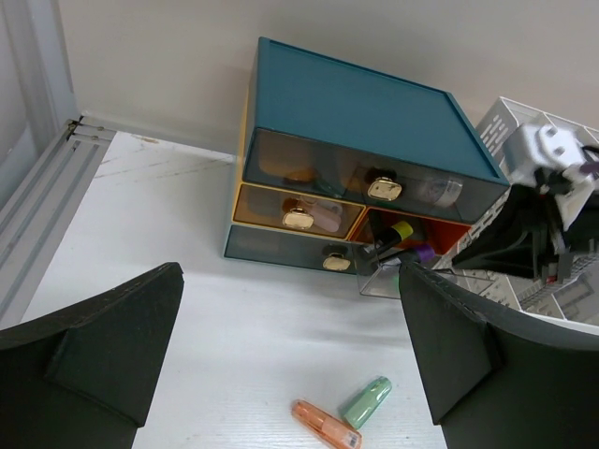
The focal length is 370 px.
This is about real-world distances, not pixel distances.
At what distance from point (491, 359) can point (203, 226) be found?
520 millimetres

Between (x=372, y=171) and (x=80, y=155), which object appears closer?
(x=372, y=171)

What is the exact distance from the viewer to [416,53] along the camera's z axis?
1.957ft

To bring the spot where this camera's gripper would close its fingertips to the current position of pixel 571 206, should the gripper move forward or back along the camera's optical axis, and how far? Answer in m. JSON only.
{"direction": "forward", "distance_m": 0.127}

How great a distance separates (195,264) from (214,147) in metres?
0.28

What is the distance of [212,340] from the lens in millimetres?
450

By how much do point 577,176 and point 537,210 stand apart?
0.05 meters

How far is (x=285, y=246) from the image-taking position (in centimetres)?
51.9

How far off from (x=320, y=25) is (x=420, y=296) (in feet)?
1.81

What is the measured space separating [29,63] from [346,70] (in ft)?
1.70

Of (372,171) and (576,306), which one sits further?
(576,306)

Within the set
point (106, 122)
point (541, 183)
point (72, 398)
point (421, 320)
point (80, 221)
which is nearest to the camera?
point (72, 398)

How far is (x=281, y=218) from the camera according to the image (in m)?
0.47

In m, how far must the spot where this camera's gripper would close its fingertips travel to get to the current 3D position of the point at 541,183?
0.22

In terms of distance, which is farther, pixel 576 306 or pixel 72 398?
pixel 576 306

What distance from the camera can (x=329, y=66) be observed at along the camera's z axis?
1.715 ft

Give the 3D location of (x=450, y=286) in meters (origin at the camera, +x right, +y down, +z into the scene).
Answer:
(0.045, 0.017, 0.110)

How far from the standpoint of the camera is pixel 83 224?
0.50m

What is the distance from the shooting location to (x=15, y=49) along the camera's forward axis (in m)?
0.57

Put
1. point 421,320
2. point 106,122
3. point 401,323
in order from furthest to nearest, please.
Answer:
point 106,122, point 401,323, point 421,320

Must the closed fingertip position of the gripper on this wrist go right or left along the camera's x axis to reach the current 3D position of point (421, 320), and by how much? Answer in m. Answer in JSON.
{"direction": "right", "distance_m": 0.046}

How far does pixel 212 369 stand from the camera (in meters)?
0.43

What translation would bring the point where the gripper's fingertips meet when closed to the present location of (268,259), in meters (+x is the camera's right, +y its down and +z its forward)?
(-0.045, 0.028, 0.392)

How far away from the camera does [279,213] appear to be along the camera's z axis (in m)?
0.47

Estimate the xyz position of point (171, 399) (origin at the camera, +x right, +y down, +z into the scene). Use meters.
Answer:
(-0.141, 0.184, 0.393)

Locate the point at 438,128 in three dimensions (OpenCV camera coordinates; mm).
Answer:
(187, -139, 501)

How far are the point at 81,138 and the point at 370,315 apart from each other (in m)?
0.56
